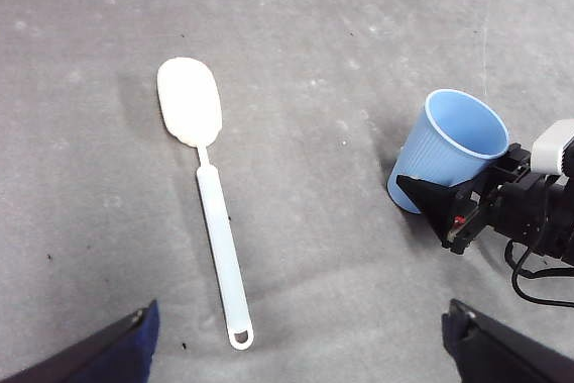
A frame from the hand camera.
Query: How far do I need to slide sideways to line up with the whole brush (metres)? Reply in plain English.
Result: Centering the tool tip on the whole brush calls for a sideways translation of 0.071 m left.
Query: How far left or right should I steer the arm to line up with the cup (metres)? Reply in plain English.
Result: Taken left-right from the claw, the cup is located 0.120 m right.
Query: How far does the hand need to go straight ahead to be even with the whole brush (metres)? Reply in plain English.
Result: Measured along the approach axis, the fingertips are short of the whole brush by 0.247 m.
Query: How much approach distance remains between the fingertips and the cup (metres)? Reply in plain English.
Result: Ignoring sideways offset, the cup is ahead of the fingertips along the gripper's axis by 0.267 m.
